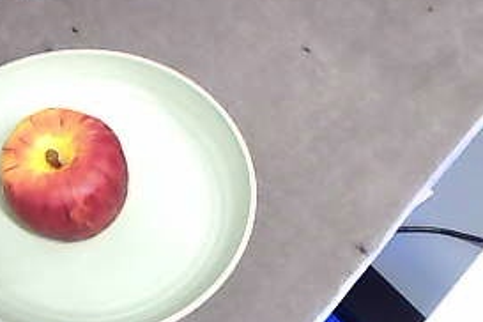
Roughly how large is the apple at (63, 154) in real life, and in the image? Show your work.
Actual size ≈ 7.3 cm
Edge pixels: (63, 108), (63, 239)
Size in pixels = 239 − 108 = 131 px
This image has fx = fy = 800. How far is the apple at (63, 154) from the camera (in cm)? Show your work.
Depth = focal length × actual size ÷ size in pixels = 800 × 7.3 ÷ 131 = 44.6 cm
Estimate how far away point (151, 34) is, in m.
0.568
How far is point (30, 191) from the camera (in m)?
0.431
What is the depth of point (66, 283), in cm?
46.3
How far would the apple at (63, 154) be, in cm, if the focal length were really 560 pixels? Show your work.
Depth = focal length × actual size ÷ size in pixels = 560 × 7.3 ÷ 131 = 31.2 cm
